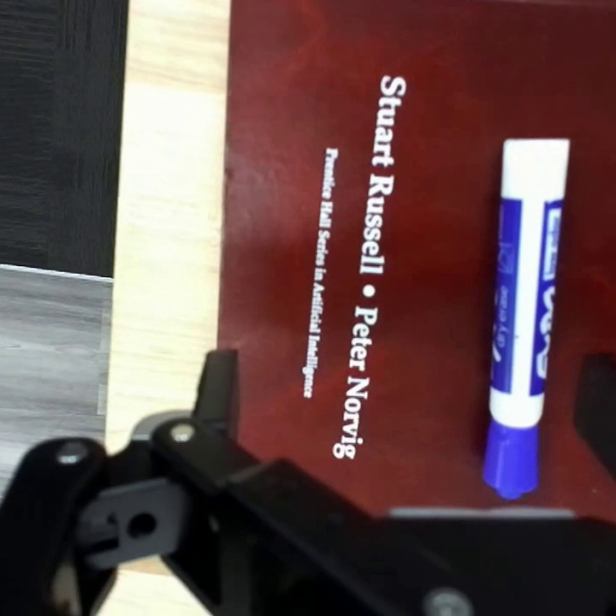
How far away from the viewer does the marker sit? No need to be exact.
Around 0.19 metres
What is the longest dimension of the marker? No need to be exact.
Around 0.12 metres
